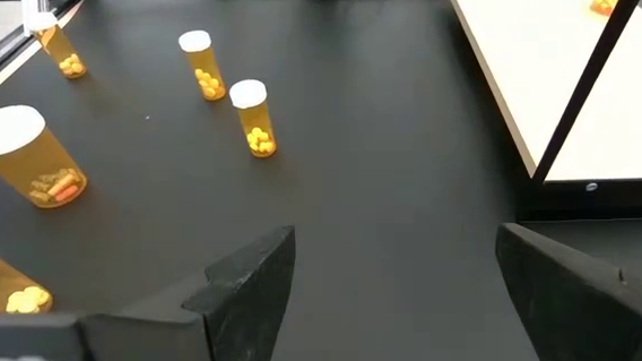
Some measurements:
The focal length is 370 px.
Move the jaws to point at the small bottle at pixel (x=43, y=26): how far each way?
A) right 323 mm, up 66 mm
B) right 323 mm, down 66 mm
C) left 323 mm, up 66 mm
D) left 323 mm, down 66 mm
C
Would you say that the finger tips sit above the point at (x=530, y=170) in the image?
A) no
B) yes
A
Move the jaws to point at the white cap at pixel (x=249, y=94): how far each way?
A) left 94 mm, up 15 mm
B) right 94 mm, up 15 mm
A
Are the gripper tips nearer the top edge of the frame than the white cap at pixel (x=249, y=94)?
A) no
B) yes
A
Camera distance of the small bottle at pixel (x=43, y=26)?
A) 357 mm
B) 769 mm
A
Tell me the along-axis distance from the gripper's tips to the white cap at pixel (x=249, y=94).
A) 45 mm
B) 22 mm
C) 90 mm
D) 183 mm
D
